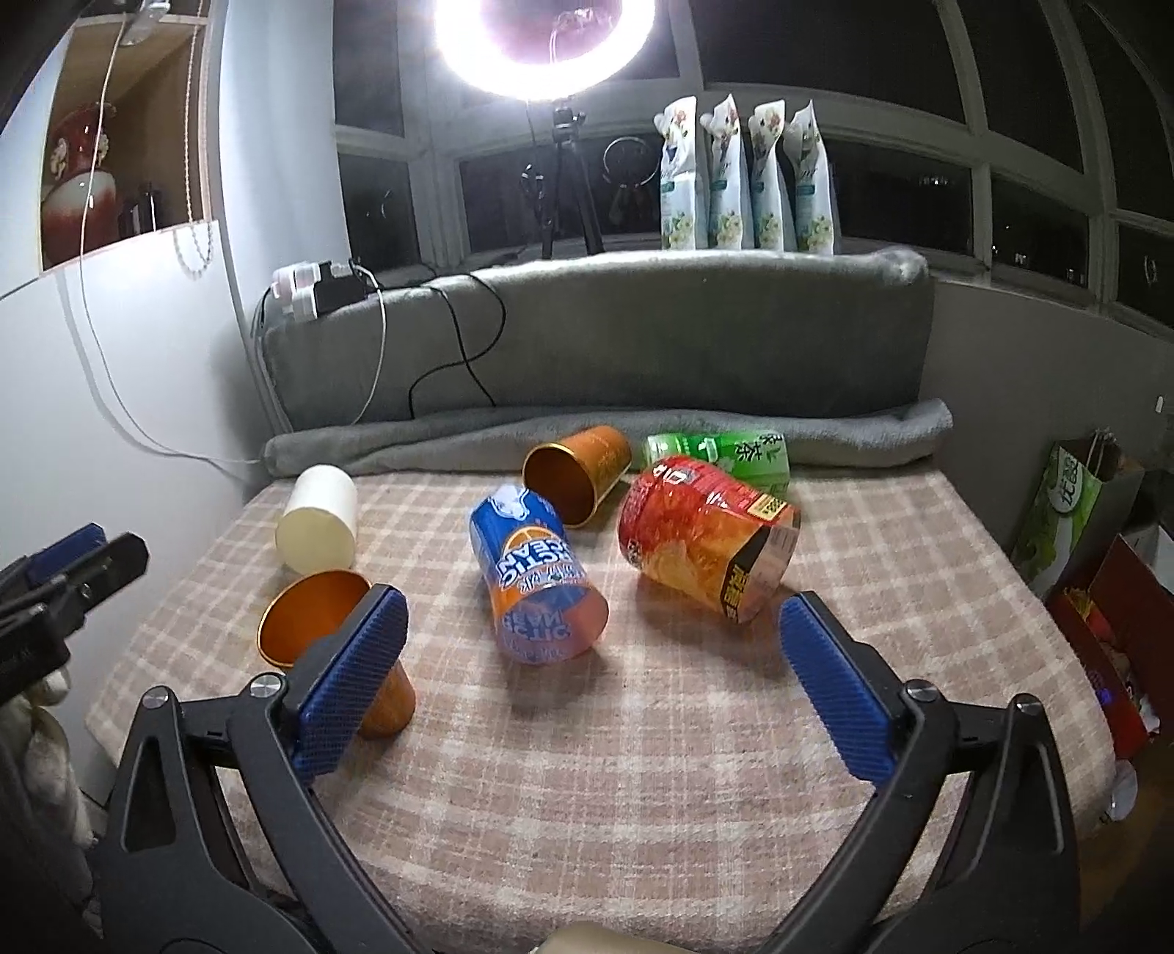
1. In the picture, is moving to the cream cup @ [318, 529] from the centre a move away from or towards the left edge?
towards
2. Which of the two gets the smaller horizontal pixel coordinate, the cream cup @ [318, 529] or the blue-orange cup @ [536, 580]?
the cream cup
